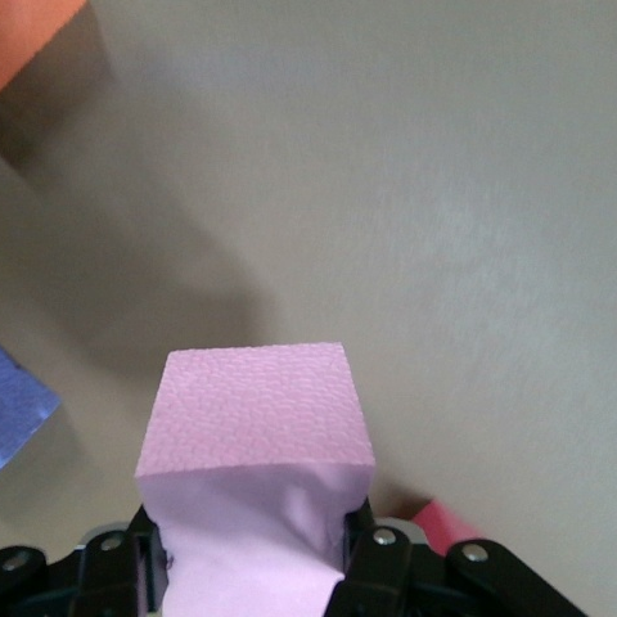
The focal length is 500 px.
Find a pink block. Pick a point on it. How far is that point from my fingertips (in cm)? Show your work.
Where the fingertips would meet: pixel (261, 491), depth ≈ 16.4 cm
Pink block: pixel (255, 465), depth ≈ 11.3 cm
Ahead = object depth - fingertip depth = 11.3 - 16.4 = -5.1 cm
Right of the fingertips ≈ 0.2 cm
Down from the fingertips ≈ -2.4 cm
Total distance = √(ahead² + right² + down²) = √((-5.1)² + 0.2² + (-2.4)²) = 5.6 cm
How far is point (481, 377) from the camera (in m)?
0.250
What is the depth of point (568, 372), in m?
0.250
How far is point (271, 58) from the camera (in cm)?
20.8
